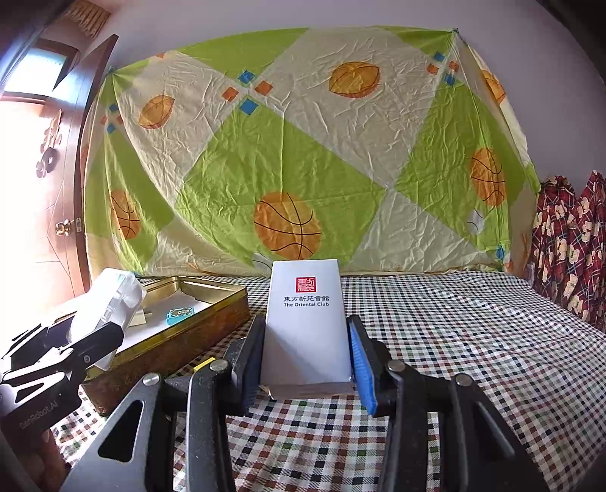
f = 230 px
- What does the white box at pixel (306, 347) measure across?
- Roughly 1.5 inches.
